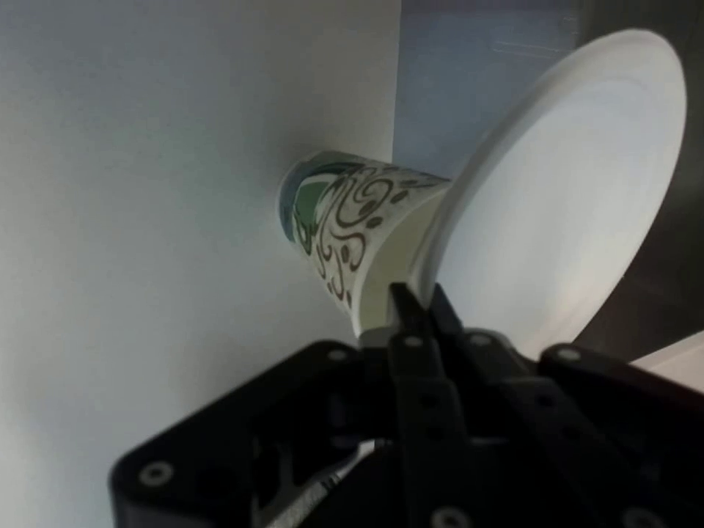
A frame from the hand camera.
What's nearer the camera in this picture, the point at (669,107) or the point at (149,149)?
the point at (669,107)
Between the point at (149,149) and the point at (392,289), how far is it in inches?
6.1 inches
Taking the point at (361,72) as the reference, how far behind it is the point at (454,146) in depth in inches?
2.2 inches
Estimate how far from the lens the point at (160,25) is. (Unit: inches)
9.2 inches
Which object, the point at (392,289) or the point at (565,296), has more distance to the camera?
the point at (565,296)
